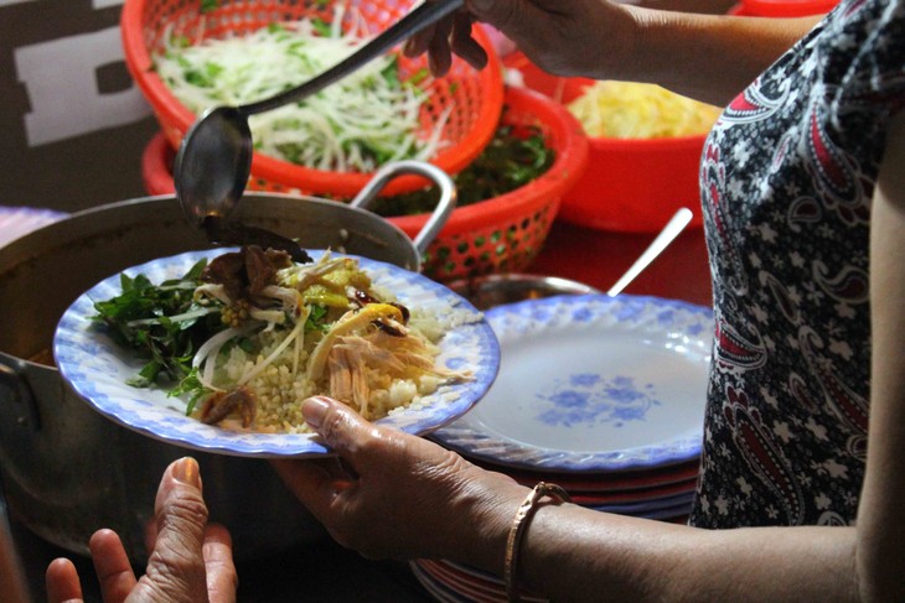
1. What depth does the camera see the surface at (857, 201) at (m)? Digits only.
0.667
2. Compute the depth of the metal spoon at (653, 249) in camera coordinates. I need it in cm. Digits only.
105.6
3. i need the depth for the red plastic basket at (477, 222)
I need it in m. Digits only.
1.055
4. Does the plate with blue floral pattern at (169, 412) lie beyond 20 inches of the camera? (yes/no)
yes
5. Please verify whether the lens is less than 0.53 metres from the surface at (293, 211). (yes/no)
no
